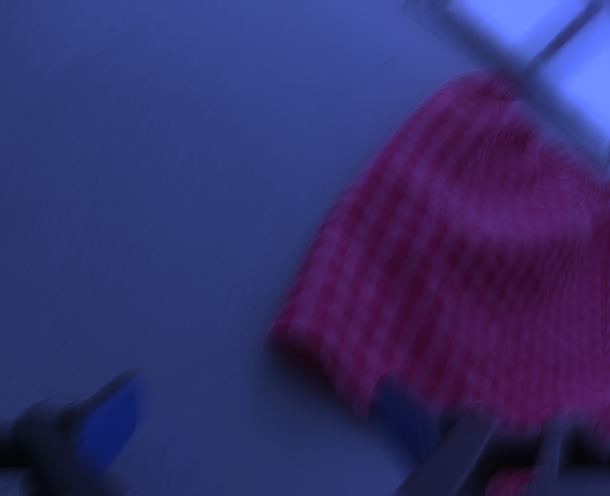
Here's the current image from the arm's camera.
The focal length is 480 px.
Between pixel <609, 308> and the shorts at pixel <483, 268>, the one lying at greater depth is pixel <609, 308>.
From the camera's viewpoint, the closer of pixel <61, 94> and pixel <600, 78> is pixel <61, 94>.
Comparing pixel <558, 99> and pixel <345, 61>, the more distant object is pixel <558, 99>.
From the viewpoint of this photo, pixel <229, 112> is 0.27 metres away.
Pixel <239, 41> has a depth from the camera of 0.31 metres.
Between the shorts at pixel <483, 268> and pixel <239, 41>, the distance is 0.22 metres.
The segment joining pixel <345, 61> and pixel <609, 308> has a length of 0.31 metres.
